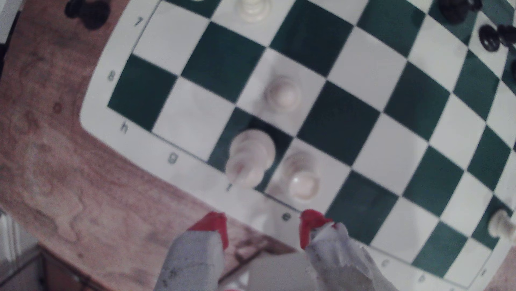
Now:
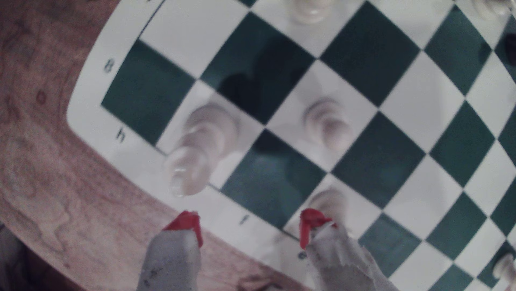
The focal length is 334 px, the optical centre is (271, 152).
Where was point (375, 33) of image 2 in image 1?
[315, 17]
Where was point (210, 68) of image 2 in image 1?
[187, 66]
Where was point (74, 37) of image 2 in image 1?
[82, 55]
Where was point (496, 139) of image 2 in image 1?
[451, 92]
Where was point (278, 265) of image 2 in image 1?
[267, 229]
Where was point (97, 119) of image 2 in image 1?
[105, 118]
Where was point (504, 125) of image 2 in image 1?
[457, 78]
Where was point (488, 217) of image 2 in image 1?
[465, 170]
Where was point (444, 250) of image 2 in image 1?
[426, 206]
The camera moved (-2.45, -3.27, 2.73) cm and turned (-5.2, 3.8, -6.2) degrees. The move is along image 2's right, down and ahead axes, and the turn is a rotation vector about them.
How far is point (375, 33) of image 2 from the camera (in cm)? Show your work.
Match in image 1: (315, 17)
Lens distortion: too large to triangulate
Estimated depth ≈ 13.2 cm
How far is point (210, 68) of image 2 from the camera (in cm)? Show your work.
Match in image 1: (187, 66)
Lens distortion: too large to triangulate
Estimated depth ≈ 13.8 cm
